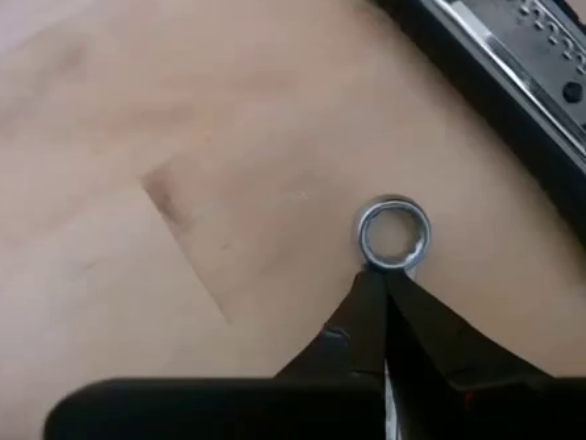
Relative to the camera, the grey-and-black utility knife at (551, 104) sits at a depth of 88 mm.
From where the picture was taken, the surface at (133, 133) is about 109 mm away.
Between the grey-and-black utility knife at (551, 104) and the table at (116, 177), the distance is 103 mm.
In camera coordinates, the surface at (134, 36) has a depth of 109 mm.
The distance from the camera to the table at (116, 177) is 109 mm.
The z-distance from the camera to the surface at (378, 78) is 106 mm.
